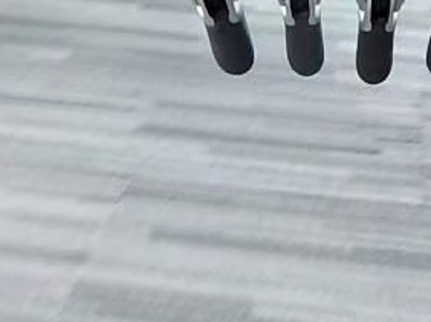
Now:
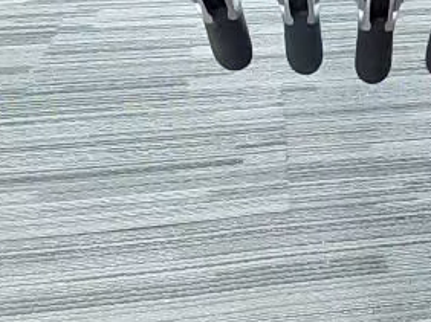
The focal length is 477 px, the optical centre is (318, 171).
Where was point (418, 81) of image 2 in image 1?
out of view
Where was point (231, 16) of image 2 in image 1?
on the gripper
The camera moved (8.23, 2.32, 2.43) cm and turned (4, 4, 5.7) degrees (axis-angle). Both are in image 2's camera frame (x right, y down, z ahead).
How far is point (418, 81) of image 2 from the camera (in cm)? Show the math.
In image 1: out of view, so can't triangulate
Depth by eye ≈ 84.3 cm
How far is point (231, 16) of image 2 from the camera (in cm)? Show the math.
In image 1: it moves with the camera, so can't triangulate
Depth by eye ≈ 14.4 cm
